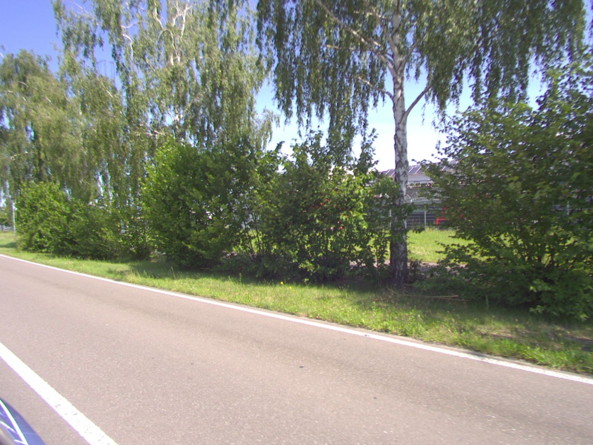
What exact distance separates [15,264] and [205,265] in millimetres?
10156

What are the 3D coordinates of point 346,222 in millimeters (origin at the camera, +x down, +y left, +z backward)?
(-11, -1111, -8571)

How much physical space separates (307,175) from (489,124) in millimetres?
5101

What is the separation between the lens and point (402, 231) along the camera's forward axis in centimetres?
895

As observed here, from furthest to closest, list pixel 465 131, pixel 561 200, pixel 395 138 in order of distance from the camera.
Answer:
pixel 395 138 > pixel 465 131 > pixel 561 200

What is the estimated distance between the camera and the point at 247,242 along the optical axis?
11.0 meters

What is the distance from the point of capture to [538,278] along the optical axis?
19.7 ft

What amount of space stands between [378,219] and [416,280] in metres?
1.60

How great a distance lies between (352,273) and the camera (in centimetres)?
939

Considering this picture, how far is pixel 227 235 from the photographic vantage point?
10.6 metres

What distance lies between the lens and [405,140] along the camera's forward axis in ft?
29.5

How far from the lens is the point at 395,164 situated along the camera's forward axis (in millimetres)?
9066

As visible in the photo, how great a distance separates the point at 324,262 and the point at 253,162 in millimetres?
3034

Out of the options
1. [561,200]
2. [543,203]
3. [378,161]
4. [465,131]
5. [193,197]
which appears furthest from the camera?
[193,197]

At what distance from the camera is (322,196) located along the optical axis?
878 cm

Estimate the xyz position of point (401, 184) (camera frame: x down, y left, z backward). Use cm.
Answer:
(-78, -227, -824)

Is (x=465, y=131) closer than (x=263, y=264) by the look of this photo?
Yes

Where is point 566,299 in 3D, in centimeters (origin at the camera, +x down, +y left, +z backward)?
(109, -398, -550)

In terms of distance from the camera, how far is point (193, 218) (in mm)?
12287

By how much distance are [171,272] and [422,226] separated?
27.9 feet

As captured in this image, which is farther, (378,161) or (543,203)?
(378,161)

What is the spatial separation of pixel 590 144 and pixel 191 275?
33.1 ft

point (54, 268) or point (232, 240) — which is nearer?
point (232, 240)
